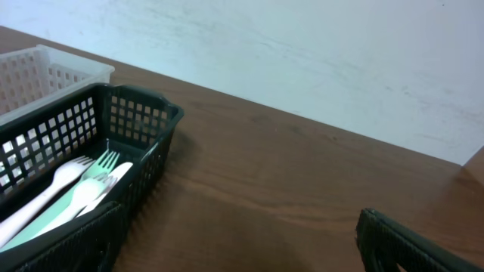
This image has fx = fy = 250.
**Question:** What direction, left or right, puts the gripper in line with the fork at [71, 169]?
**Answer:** left

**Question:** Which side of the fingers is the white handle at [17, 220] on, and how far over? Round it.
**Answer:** 21 centimeters to the left

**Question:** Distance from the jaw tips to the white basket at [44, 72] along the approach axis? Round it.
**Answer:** around 29 centimeters

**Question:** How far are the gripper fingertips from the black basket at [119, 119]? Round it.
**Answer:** around 31 centimeters

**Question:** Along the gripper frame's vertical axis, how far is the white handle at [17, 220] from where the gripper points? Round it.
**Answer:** 10 centimeters down

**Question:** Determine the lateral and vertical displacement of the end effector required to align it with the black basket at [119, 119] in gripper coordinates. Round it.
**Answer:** 17 centimeters to the left, 5 centimeters down

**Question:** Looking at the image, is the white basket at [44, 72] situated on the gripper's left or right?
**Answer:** left

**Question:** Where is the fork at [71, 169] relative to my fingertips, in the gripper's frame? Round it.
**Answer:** 20 centimeters to the left, 9 centimeters down, 17 centimeters forward

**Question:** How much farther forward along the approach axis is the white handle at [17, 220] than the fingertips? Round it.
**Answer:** around 10 centimeters

